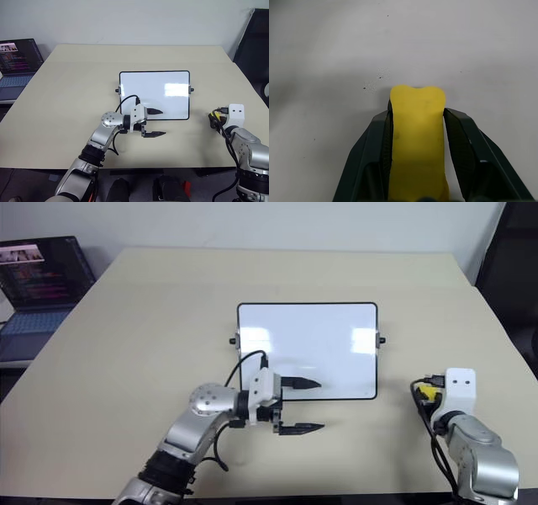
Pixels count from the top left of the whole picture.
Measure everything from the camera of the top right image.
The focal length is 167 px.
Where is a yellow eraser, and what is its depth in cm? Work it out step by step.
Location: (416, 139)
Endpoints: (392, 143), (443, 143)
Size in the image = 443 - 392 = 51 px
Physical size ~ 2.7 cm
Depth = focal length * physical size / size in the image = 167 * 2.7 / 51 = 8.8 cm
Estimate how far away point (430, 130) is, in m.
0.09
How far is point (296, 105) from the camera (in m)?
0.11
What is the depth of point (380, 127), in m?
0.07
